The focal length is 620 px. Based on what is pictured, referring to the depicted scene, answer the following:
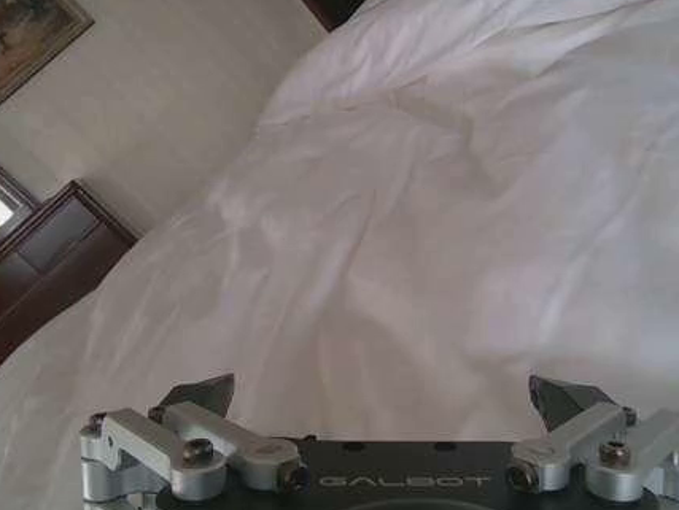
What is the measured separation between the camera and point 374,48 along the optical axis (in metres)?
0.91

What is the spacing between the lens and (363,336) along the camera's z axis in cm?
35.6

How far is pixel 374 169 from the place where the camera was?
1.862 ft

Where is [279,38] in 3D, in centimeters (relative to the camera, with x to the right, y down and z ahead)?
(-33.6, -121.2, 347.4)

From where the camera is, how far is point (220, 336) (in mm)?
526

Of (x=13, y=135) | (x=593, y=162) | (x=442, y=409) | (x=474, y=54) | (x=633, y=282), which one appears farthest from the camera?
(x=13, y=135)

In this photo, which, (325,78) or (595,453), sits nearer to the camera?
(595,453)

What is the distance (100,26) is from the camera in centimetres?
318.7

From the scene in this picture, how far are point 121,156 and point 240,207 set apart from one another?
8.855 feet

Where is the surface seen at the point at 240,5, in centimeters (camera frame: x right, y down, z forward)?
(-53.7, -136.7, 339.0)

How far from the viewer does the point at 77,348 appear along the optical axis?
3.063 ft

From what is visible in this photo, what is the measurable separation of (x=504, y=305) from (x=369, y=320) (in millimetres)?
109

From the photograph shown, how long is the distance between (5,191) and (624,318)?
3.39m

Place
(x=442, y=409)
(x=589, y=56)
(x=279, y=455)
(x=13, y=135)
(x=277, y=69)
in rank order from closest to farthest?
(x=279, y=455), (x=442, y=409), (x=589, y=56), (x=13, y=135), (x=277, y=69)

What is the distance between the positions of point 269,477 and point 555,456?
0.182 feet

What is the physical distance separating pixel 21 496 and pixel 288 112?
96.0 cm

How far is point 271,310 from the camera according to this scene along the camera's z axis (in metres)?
0.49

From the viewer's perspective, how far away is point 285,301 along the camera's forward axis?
48.1cm

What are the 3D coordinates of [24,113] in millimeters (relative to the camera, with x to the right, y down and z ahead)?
(-1575, -710, 3130)

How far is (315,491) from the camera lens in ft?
0.40

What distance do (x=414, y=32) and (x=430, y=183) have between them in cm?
42.5

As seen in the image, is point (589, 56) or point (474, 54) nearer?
point (589, 56)

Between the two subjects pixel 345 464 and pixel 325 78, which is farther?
pixel 325 78
